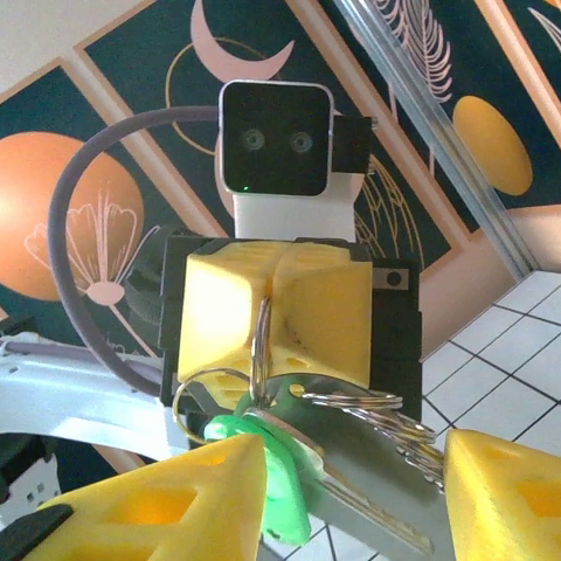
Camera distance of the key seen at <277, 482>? 4.3 inches
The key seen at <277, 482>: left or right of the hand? left
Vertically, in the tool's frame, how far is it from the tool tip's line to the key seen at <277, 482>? down 0.7 inches
